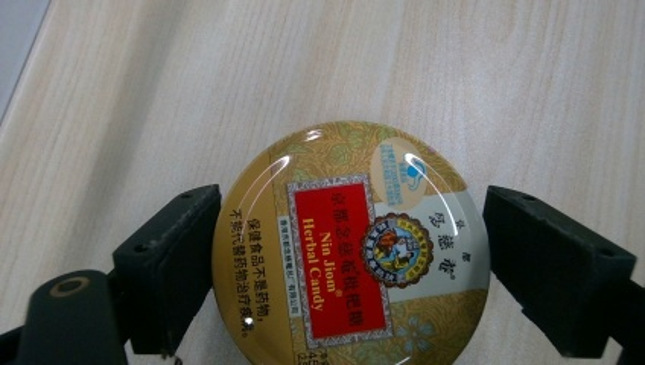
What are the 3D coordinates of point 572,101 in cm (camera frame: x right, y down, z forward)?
(8.8, -2.9, 11.6)

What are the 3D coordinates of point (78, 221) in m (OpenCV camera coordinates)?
(-0.079, 0.012, 0.106)

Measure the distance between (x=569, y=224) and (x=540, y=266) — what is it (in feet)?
0.036

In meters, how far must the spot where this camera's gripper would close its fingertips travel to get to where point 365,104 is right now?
0.035

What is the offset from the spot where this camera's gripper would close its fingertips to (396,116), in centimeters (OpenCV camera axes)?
(1.6, -3.0, 0.0)

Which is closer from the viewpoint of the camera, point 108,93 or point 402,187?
point 402,187

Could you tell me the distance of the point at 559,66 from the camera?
118 millimetres

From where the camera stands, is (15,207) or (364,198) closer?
(364,198)

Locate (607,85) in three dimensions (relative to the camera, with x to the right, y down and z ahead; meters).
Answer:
(0.102, -0.035, 0.117)

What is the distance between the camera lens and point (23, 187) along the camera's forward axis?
108mm

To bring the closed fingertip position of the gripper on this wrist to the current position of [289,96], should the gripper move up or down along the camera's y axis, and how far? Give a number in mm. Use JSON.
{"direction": "up", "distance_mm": 37}

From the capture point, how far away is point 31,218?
0.349ft

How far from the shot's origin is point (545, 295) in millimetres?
71

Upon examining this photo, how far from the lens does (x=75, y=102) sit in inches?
4.43

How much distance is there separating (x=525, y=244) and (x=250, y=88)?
0.094 m

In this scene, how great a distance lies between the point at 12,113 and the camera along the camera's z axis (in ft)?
0.366

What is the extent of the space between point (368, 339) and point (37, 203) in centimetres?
11.3

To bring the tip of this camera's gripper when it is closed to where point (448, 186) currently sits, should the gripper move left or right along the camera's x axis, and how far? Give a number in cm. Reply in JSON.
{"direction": "right", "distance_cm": 2.3}

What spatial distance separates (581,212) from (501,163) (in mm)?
31

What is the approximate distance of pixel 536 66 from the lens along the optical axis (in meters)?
0.118

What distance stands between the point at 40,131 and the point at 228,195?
3.30 inches

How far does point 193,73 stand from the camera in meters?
0.115

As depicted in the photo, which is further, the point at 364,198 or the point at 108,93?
the point at 108,93

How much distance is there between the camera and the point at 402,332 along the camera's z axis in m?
0.080

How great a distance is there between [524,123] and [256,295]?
0.104 metres
